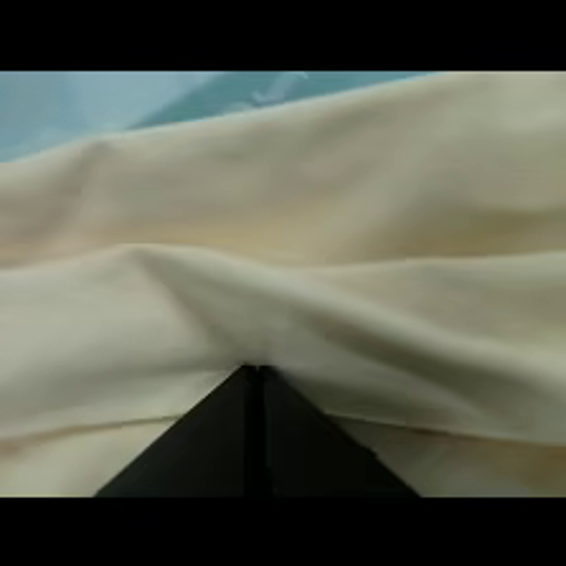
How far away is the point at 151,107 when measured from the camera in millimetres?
242

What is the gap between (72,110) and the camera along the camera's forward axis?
0.733 ft

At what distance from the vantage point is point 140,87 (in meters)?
0.239

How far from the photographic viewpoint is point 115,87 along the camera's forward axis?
233mm

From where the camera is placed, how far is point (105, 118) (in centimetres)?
23.1

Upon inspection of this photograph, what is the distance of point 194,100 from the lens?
25.1 centimetres

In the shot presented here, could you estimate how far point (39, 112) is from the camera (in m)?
0.216
